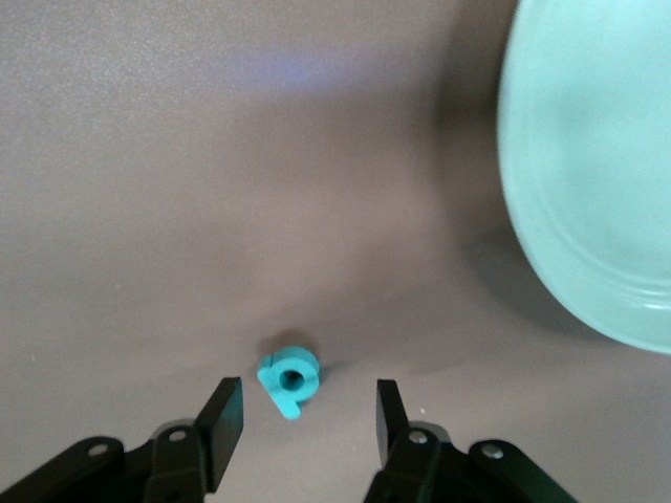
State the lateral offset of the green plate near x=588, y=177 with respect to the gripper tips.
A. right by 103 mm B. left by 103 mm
A

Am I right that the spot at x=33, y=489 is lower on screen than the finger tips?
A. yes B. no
A

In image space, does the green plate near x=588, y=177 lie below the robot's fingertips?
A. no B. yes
A

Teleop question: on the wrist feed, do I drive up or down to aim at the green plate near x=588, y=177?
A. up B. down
A

